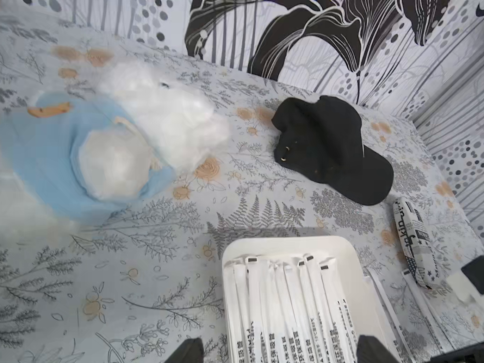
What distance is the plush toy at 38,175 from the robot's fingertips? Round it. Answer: approx. 0.21 m
